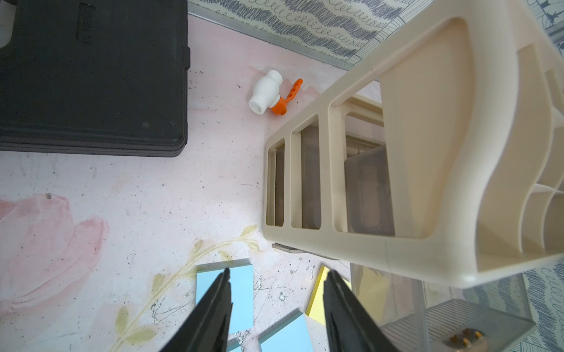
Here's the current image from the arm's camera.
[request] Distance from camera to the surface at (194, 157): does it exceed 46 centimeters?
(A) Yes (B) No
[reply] B
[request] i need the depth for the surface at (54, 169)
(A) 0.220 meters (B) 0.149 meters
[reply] A
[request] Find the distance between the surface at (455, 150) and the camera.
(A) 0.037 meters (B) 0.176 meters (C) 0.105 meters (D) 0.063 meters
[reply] C
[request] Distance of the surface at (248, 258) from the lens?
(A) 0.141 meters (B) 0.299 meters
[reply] B
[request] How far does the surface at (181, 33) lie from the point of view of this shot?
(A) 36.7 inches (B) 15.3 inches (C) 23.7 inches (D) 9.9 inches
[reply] D
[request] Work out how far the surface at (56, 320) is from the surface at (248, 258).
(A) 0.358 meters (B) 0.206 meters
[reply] B
